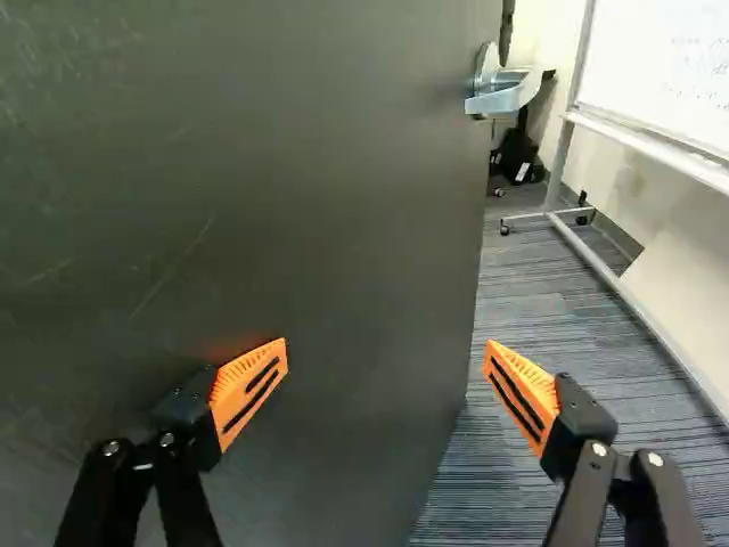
- I want to know how far pixel (543, 136) is from the camera. In cm, please. A rough figure will do.
= 222
- Is pixel (535, 178) further back in the scene than pixel (649, 187)?
= Yes
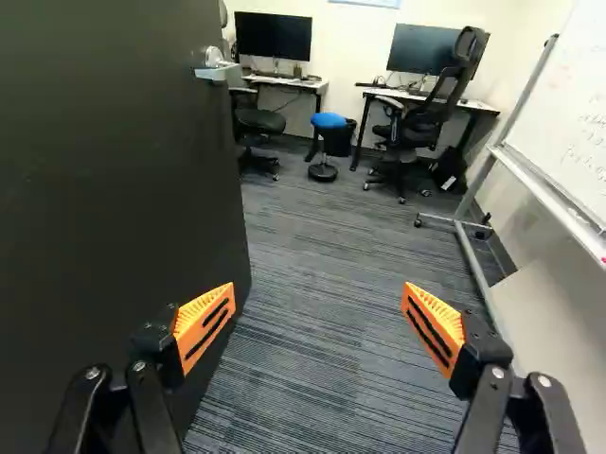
- I want to know how far the door at (105, 199) is from the camera. In cm, please. A rough figure will do.
= 35
- Is pixel (151, 22) further back in the scene than the handle at (216, 69)?
= No
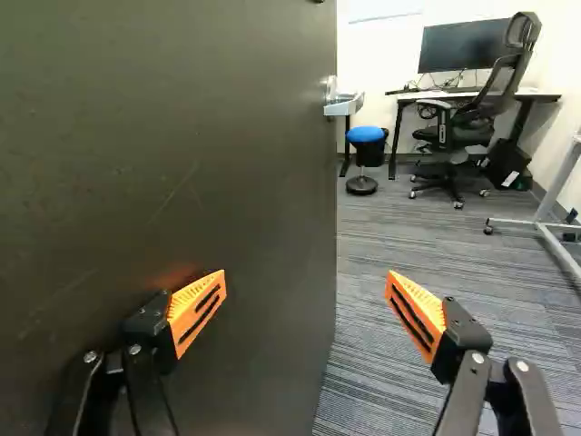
- I want to know how far the blue-topped stool at (366, 135) is from the camera. In cm, please. A rough figure will do.
= 183
- Is the office chair at (473, 113) further back in the scene than pixel (364, 361)?
= Yes
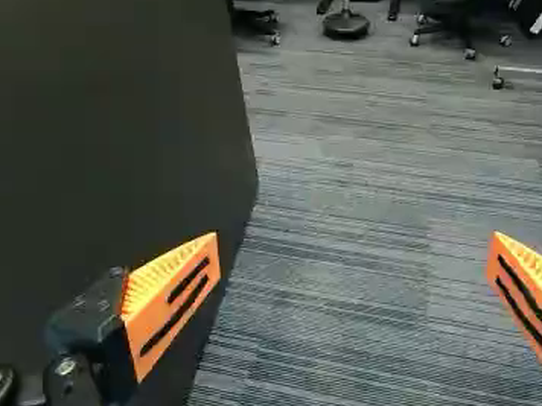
- I want to know how far the carpet at (366, 312) is from the camera. In cm, please. A rough figure will do.
= 103
- Is pixel (436, 20) further back in the scene than pixel (75, 289)?
= Yes
